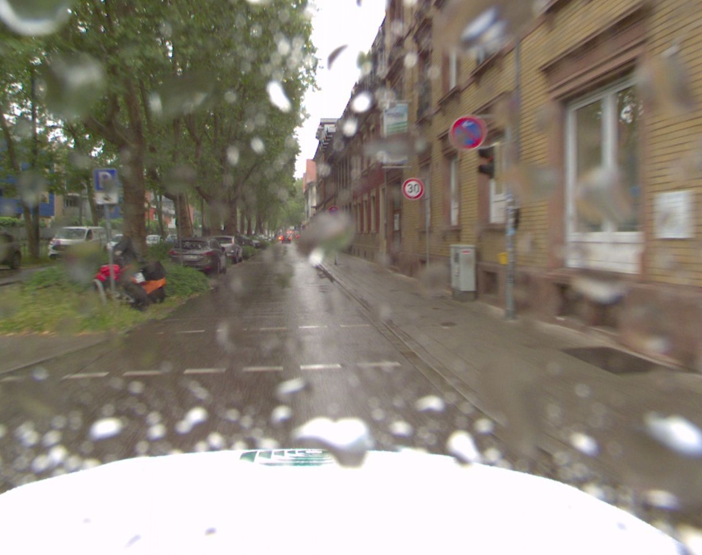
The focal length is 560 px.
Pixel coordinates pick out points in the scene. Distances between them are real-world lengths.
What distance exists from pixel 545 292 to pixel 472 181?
4432mm

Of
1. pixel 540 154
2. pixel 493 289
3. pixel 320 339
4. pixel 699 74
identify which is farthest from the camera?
pixel 493 289

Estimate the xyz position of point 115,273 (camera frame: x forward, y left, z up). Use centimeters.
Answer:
(1164, 519, 8)

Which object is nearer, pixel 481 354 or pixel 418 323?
pixel 481 354

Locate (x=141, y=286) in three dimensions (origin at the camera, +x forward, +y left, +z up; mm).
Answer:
(10678, 4224, -188)

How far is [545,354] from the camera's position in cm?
718

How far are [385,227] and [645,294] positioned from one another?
18568 mm

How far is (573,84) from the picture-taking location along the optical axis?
8.38 m

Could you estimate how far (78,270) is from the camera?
13.8m

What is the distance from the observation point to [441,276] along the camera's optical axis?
15429mm

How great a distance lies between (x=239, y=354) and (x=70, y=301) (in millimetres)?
5441

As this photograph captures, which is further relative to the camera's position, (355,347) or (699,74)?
(355,347)

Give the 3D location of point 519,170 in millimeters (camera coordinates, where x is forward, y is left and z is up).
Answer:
(10161, -2876, 1873)

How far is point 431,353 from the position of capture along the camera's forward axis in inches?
303

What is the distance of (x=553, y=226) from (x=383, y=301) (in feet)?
15.8

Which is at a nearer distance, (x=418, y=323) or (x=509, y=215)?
(x=418, y=323)

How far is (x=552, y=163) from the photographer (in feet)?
29.9

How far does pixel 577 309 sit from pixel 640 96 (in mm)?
3192

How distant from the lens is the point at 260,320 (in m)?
10.6

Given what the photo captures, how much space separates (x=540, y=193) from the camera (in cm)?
955

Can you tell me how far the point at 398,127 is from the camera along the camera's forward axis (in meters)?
18.6

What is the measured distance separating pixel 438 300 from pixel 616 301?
561cm

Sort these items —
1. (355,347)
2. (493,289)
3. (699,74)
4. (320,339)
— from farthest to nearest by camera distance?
(493,289) → (320,339) → (355,347) → (699,74)
